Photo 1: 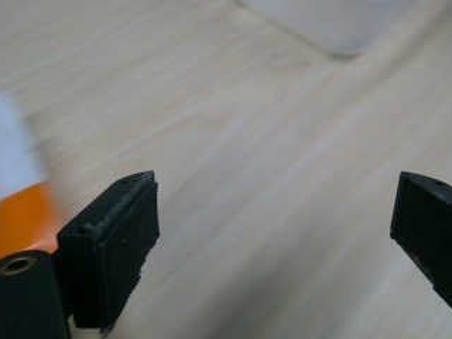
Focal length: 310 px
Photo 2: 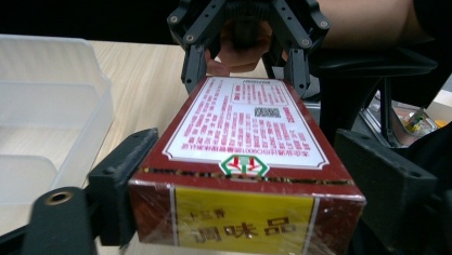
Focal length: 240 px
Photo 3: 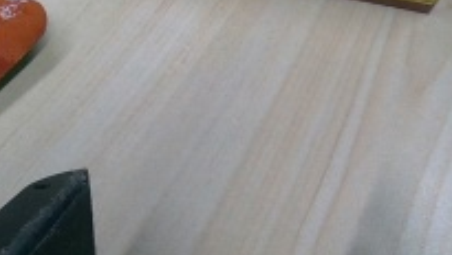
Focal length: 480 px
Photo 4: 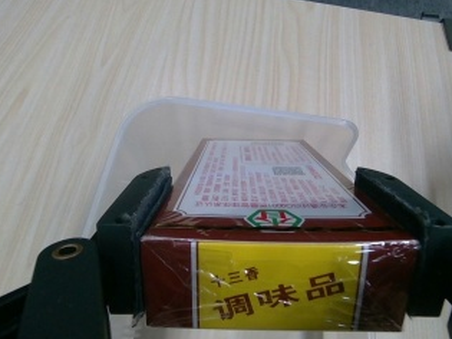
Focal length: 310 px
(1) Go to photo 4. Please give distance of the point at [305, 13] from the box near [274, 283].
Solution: 33.3 centimetres
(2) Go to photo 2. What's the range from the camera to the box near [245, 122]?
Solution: 8.7 centimetres
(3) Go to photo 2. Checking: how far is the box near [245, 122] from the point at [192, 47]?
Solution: 9.3 centimetres
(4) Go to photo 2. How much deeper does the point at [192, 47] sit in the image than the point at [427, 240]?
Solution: 9.6 centimetres
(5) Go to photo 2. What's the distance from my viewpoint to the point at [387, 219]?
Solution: 7.0 centimetres
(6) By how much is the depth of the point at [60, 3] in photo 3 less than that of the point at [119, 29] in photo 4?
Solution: 15.9 centimetres
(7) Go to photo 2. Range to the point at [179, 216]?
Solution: 6.1 centimetres
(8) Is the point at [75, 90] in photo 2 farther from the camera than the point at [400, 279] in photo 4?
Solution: Yes
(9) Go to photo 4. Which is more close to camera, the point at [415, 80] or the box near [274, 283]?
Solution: The box near [274, 283]
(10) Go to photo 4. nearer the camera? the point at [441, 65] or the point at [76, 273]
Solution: The point at [76, 273]
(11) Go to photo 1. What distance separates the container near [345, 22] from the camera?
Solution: 23.8 centimetres
